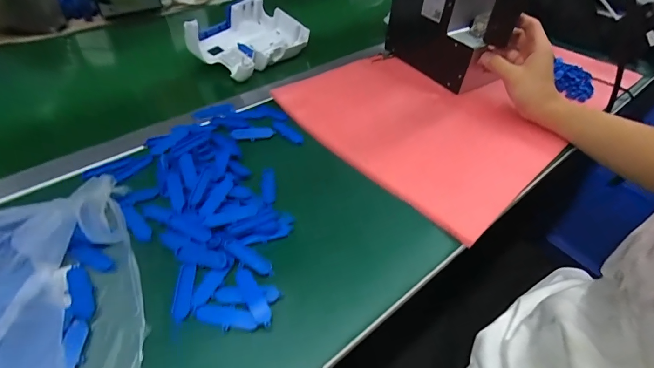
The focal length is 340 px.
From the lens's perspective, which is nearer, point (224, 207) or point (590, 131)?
point (224, 207)

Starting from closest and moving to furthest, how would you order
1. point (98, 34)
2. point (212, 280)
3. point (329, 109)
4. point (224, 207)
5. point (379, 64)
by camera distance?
point (212, 280)
point (224, 207)
point (329, 109)
point (379, 64)
point (98, 34)

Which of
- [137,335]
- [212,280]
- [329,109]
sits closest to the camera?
[137,335]

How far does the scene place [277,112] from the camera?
1.626 ft

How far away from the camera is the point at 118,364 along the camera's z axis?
0.254 m

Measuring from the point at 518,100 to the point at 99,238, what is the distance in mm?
510

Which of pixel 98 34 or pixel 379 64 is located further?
pixel 98 34

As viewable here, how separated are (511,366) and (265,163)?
1.180ft

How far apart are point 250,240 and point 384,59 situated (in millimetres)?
415

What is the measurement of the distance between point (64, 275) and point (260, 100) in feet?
1.073

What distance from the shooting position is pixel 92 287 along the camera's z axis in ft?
0.983

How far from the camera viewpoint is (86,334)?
10.75 inches

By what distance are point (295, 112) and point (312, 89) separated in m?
0.056

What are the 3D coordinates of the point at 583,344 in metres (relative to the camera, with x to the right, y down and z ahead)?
(0.228, 0.142, 0.300)

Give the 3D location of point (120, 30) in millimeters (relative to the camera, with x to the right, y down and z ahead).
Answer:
(-447, -331, 732)

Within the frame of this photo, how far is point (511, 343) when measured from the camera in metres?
0.387

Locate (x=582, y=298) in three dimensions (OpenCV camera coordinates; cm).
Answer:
(29.0, 13.0, 38.3)

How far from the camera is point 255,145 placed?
44.2cm

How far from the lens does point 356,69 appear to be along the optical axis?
55.4cm

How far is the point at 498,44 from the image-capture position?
1.527ft

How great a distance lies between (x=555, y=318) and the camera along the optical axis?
33.8 centimetres

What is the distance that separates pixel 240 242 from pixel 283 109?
242 millimetres
